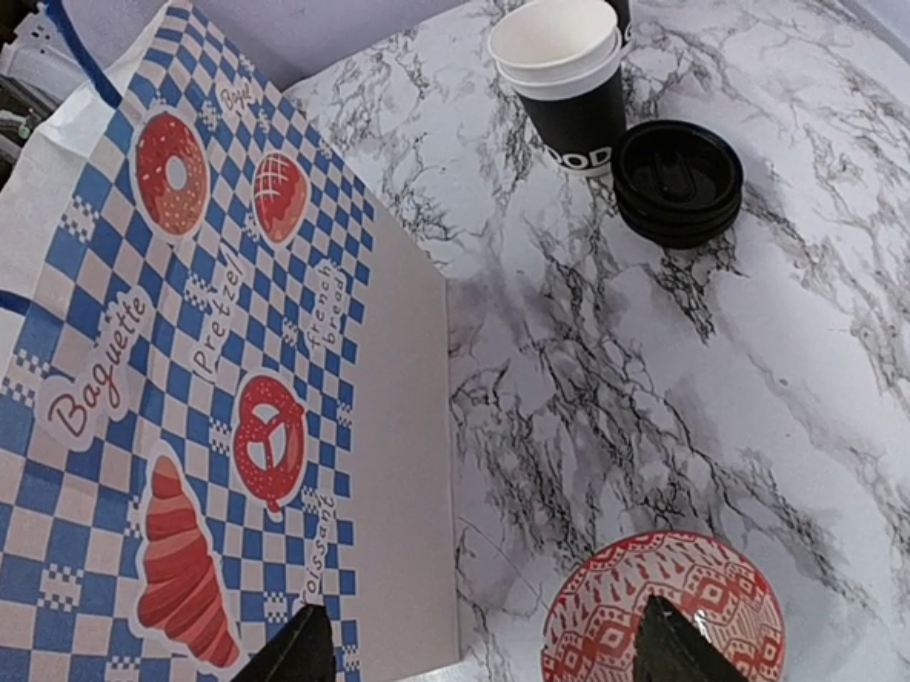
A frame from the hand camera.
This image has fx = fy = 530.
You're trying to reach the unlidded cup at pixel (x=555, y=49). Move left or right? I'd say right.
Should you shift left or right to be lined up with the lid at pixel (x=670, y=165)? From what I can see, right.
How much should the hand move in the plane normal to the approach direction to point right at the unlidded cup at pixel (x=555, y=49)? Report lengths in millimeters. Go 48 millimeters right and 138 millimeters up.
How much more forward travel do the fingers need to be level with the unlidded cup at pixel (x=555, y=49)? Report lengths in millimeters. Roughly 283 millimeters.
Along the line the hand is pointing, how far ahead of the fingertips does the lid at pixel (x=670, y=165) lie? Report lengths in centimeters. Estimated 30.0 centimeters.
